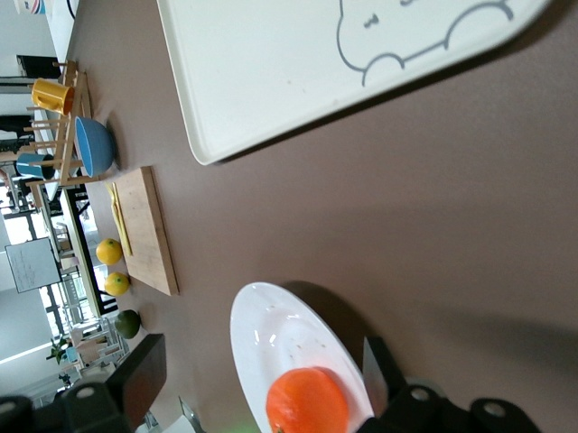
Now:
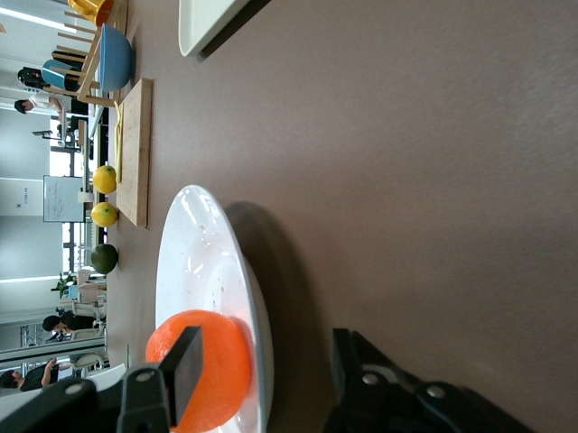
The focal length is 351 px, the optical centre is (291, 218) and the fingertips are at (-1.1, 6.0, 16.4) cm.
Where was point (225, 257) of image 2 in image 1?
[296, 324]
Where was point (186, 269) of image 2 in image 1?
[257, 339]
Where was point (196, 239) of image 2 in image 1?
[263, 317]
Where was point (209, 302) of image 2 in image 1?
[287, 357]
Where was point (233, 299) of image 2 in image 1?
[314, 353]
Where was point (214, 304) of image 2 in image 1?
[292, 358]
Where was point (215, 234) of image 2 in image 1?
[281, 309]
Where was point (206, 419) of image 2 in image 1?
out of view
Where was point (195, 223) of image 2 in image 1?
[262, 306]
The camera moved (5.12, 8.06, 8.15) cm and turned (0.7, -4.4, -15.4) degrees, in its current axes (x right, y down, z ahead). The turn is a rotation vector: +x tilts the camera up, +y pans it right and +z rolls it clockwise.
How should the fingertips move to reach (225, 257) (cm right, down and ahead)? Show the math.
In image 1: (296, 324)
Lens distortion: small
Corrected for the turn = (296, 324) rotated by (-0.7, 4.4, 15.4) degrees = (294, 330)
Disparity in y = 330 - 257 = 73 px
Pixels from centre = 330 - 218 = 112 px
Depth = (focal length × move down - pixels from centre × move ahead) / disparity = (351 × 8.06 - 112 × 8.15) / 73 = (2829.06 - 912.8) / 73 = 1916.26 / 73 = 26.3 cm
Right of the camera = (x - centre x) × depth / focal length = (225 - 291) × 26.3 / 351 = -4.9 cm
Down from the camera = (y - centre y) × depth / focal length = (257 - 218) × 26.3 / 351 = 2.9 cm
From the fingertips = (right, down, depth) - fingertips = (-4.9, 2.9, 26.3) - (-1.1, 6.0, 16.4) = (-3.8, -3.1, 9.9) cm
Between the fingers? no
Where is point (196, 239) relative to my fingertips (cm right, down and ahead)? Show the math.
In image 1: (263, 317)
Lens distortion: small
Corrected for the turn = (263, 317) rotated by (-0.7, 4.4, 15.4) degrees = (264, 314)
Disparity in y = 314 - 239 = 75 px
Pixels from centre = 314 - 218 = 96 px
Depth = (focal length × move down - pixels from centre × move ahead) / disparity = (351 × 8.06 - 96 × 8.15) / 75 = (2829.06 - 782.4) / 75 = 2046.66 / 75 = 27.3 cm
Right of the camera = (x - centre x) × depth / focal length = (196 - 291) × 27.3 / 351 = -7.4 cm
Down from the camera = (y - centre y) × depth / focal length = (239 - 218) × 27.3 / 351 = 1.6 cm
From the fingertips = (right, down, depth) - fingertips = (-7.4, 1.6, 27.3) - (-1.1, 6.0, 16.4) = (-6.3, -4.4, 10.9) cm
Between the fingers? no
